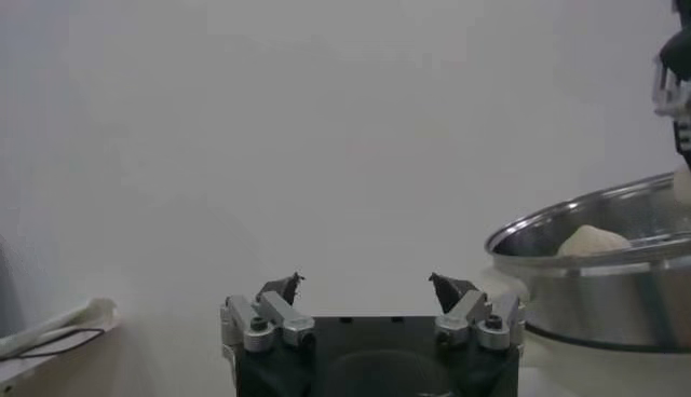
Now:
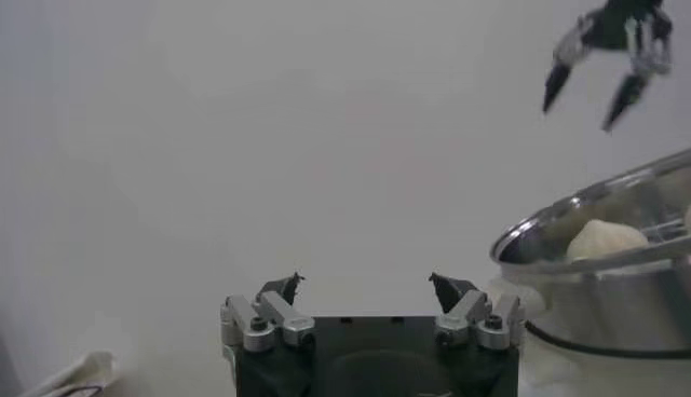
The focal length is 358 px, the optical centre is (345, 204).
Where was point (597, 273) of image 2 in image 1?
[581, 269]
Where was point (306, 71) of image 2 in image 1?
[328, 50]
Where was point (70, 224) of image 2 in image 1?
[83, 174]
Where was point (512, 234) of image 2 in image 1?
[508, 230]
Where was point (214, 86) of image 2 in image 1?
[236, 55]
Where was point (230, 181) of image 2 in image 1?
[243, 150]
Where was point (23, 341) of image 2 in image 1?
[30, 280]
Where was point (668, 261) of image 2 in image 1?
[647, 264]
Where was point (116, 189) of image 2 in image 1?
[131, 144]
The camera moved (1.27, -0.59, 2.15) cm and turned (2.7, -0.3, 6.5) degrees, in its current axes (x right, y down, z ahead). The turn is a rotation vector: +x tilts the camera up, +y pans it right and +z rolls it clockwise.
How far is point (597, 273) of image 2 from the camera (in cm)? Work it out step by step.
In image 1: (581, 269)
Lens distortion: small
Without the rotation = (581, 269) rotated by (-2.7, 0.3, -6.5) degrees = (592, 259)
Parallax in y = 259 − 273 = -14 px
Pixels from centre = 259 − 204 = 55 px
Depth = (focal length × move down − pixels from centre × move ahead) ÷ parallax = (358 × (-0.59) − 55 × 2.15) ÷ (-14) = (-211.22 − 118.25) ÷ (-14) = -329.47 ÷ (-14) = 23.5 cm
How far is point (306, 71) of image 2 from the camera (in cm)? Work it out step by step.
In image 1: (328, 50)
Lens distortion: small
Without the rotation = (328, 50) rotated by (-2.7, 0.3, -6.5) degrees = (314, 72)
Parallax in x = 314 − 306 = 8 px, too small to triangulate
Depth ≈ 62.1 cm
